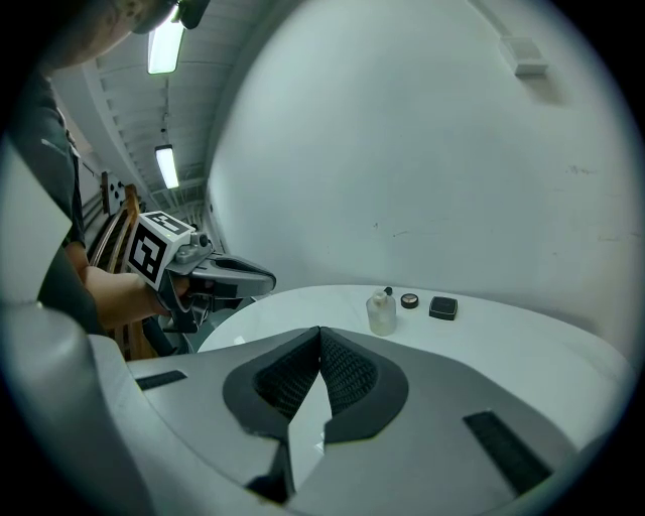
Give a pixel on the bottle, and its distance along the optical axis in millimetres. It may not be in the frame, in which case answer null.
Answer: (382, 313), 310 mm
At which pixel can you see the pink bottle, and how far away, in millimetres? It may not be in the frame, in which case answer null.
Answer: null
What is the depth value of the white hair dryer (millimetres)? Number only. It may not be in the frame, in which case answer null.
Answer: null
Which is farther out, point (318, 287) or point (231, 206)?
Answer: point (231, 206)
